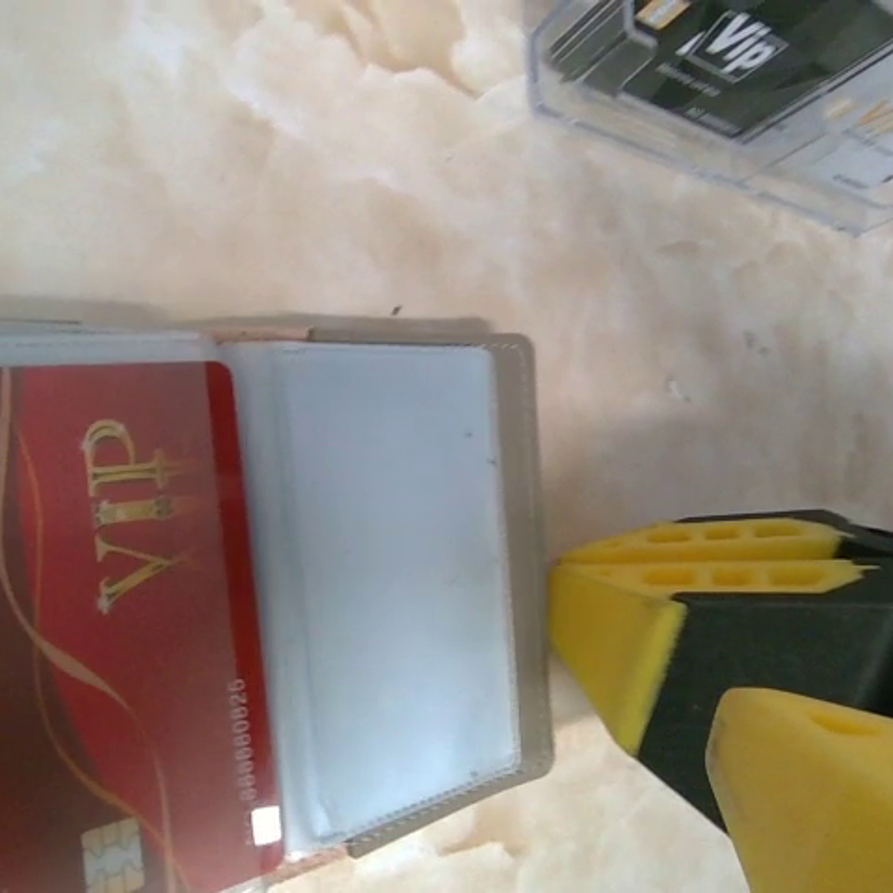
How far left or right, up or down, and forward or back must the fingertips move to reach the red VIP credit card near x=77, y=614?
Move 4.2 cm to the left, 0.1 cm up and 2.0 cm forward.
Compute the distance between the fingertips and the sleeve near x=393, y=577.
Around 5.5 cm to the sleeve near x=393, y=577.
